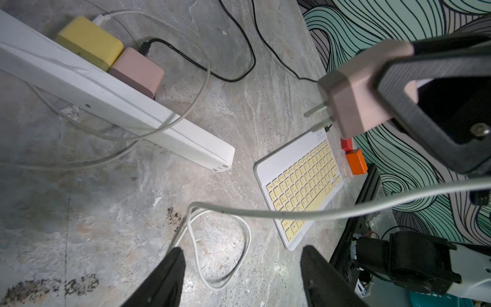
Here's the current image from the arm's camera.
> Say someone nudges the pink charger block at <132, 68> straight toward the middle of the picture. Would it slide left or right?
Right.
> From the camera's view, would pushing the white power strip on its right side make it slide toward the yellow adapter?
Yes.
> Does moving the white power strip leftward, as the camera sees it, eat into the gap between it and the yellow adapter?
Yes.
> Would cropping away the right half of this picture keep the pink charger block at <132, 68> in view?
Yes.
